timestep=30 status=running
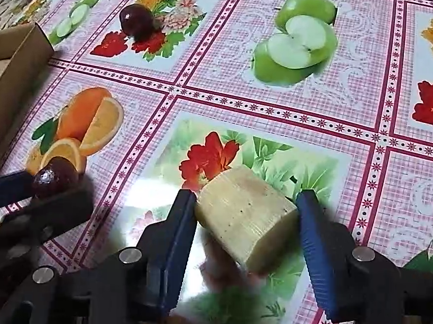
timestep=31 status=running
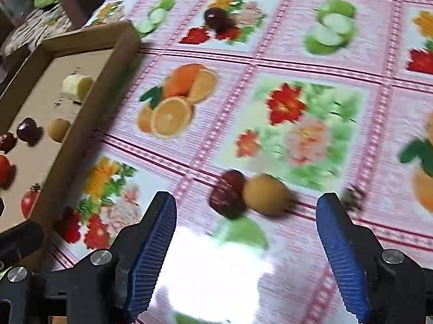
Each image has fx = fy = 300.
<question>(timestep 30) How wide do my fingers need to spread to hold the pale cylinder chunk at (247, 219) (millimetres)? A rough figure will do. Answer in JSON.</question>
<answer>{"value_mm": 30}</answer>
